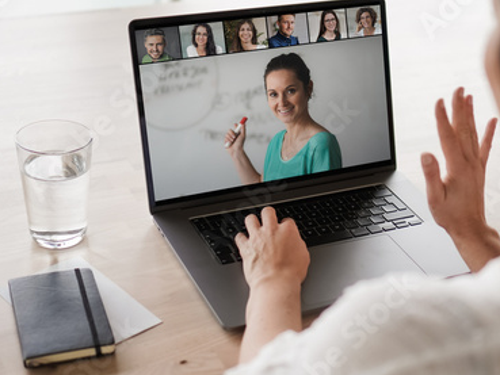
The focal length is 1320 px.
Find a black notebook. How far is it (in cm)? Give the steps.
Location: (60, 317)
Opposite edges: (8, 282), (113, 352)
Span in pixels = sqrt((113 - 8)**2 + (352 - 282)**2) = 126 px
Real span ~ 13.0 cm
Distance from the camera = focal length * real span / span in pixels = 1320 * 13.0 / 126 = 136.2 cm
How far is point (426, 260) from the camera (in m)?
1.501
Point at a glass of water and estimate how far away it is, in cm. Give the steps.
Location: (56, 180)
Opposite edges: (52, 119), (58, 248)
Span in pixels = sqrt((58 - 52)**2 + (248 - 119)**2) = 129 px
Real span ~ 14.6 cm
Distance from the camera = focal length * real span / span in pixels = 1320 * 14.6 / 129 = 149.4 cm
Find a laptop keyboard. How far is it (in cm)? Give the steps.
Location: (316, 219)
Opposite edges: (199, 233), (408, 209)
Span in pixels = sqrt((408 - 199)**2 + (233 - 209)**2) = 210 px
Real span ~ 24.8 cm
Distance from the camera = focal length * real span / span in pixels = 1320 * 24.8 / 210 = 155.9 cm
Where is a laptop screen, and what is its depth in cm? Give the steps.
Location: (264, 90)
Opposite edges: (140, 117), (386, 76)
Span in pixels = sqrt((386 - 140)**2 + (117 - 76)**2) = 249 px
Real span ~ 29.6 cm
Distance from the camera = focal length * real span / span in pixels = 1320 * 29.6 / 249 = 156.9 cm
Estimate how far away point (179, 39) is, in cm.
153.1
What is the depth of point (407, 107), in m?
1.863
